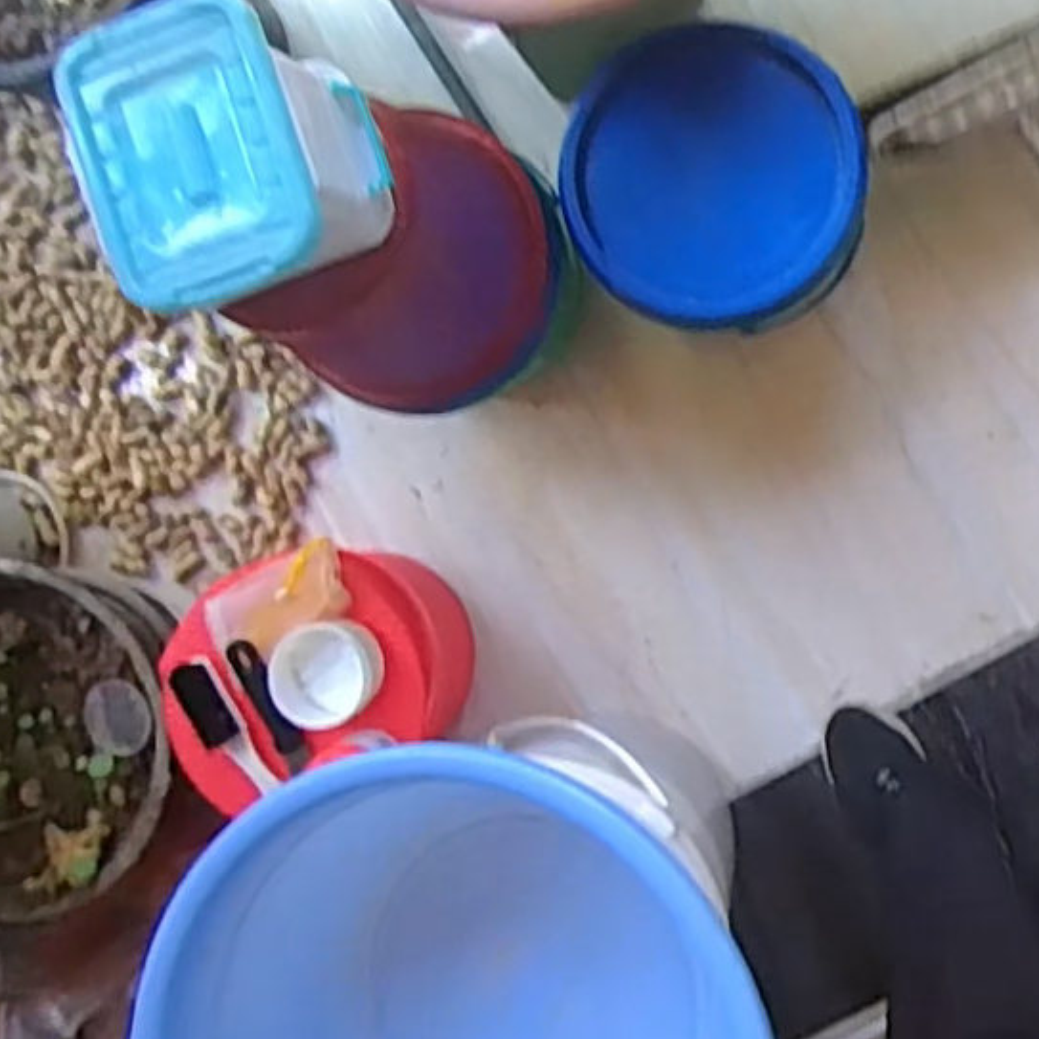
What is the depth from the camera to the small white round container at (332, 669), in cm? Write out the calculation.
Opposite edges: (266, 675), (384, 675)
Physical size across the view ≈ 10.3 cm
Size in the image = 384 - 266 = 118 px
Focal length ≈ 1090 px
Distance from the camera = focal length · physical size / size in the image = 1090 · 10.3 / 118 = 95.1 cm
